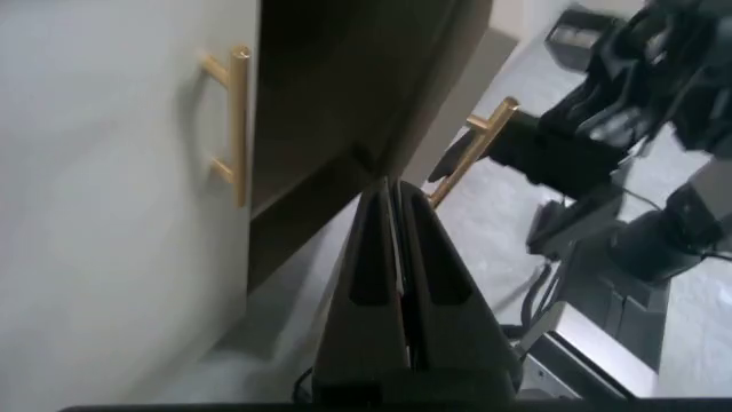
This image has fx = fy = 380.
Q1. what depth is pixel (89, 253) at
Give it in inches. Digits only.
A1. 9.8

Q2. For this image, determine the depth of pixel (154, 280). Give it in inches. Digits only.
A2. 13.7

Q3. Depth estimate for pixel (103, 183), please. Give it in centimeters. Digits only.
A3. 21.8

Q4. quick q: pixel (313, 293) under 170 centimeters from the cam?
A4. yes

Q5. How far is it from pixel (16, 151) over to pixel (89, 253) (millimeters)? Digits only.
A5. 104

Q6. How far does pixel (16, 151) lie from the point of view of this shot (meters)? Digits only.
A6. 0.165

